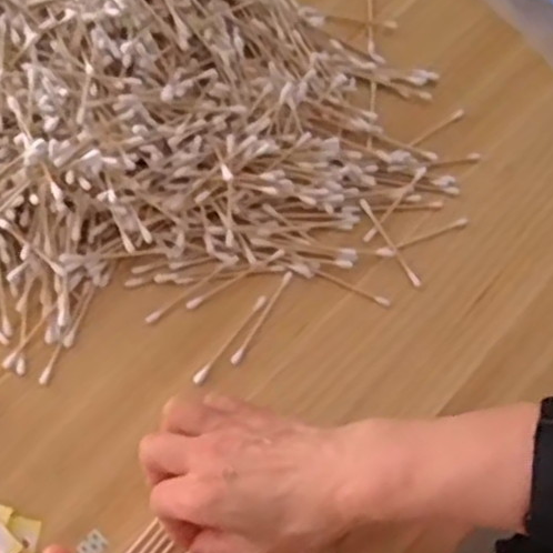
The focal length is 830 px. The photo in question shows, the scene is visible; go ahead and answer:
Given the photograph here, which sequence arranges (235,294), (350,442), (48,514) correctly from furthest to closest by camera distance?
(235,294)
(48,514)
(350,442)

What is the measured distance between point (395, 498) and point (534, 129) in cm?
28.7

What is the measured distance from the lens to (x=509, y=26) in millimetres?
574

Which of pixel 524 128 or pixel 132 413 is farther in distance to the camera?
pixel 524 128

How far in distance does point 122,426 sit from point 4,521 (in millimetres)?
79

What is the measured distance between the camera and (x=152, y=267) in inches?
20.14

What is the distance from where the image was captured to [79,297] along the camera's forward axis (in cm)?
50.0

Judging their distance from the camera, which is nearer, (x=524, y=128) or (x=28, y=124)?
(x=28, y=124)

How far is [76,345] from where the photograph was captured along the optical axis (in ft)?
1.616

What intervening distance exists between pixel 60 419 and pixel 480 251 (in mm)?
275

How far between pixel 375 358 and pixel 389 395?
0.025 metres

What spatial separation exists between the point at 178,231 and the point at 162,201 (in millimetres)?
21

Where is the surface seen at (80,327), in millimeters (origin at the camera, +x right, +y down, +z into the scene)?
(-116, 30, 497)

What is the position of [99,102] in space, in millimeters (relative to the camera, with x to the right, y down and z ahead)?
(-104, -102, 497)

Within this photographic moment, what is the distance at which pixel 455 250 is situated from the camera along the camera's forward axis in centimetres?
52.7

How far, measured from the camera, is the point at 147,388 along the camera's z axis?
48.6 cm

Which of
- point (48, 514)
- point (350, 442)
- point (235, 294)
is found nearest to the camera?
point (350, 442)

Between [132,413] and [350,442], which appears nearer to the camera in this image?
[350,442]

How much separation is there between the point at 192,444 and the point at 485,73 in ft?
1.066

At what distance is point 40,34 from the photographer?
49.8cm

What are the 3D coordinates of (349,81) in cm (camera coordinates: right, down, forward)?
(4.9, -13.0, 55.7)

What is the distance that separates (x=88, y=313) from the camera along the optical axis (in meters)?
0.502

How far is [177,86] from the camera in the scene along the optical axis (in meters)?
0.505
